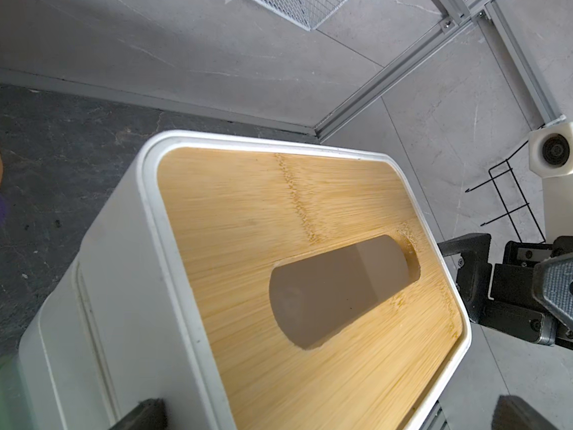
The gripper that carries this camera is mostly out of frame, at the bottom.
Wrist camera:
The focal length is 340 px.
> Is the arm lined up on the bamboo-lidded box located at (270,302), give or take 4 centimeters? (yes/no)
Yes.
